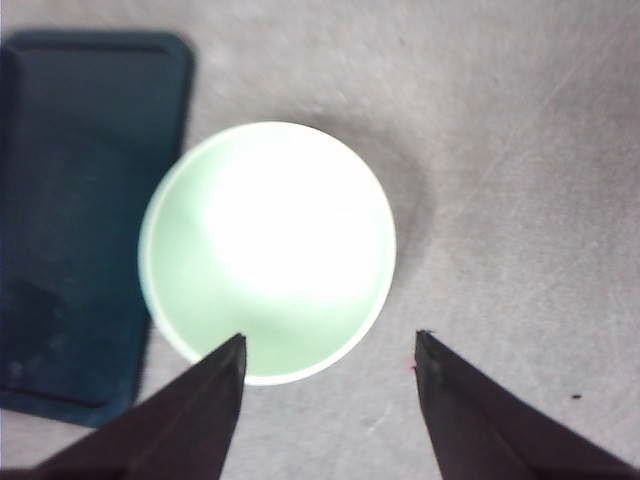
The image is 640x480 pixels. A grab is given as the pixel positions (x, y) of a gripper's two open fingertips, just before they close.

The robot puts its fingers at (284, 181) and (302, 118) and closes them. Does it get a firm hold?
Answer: Yes

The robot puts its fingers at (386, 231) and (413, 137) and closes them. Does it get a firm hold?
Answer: No

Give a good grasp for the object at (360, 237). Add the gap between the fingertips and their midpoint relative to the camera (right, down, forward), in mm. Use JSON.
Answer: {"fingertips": [[297, 263], [428, 311]], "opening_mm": 78, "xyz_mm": [18, 27, 256]}

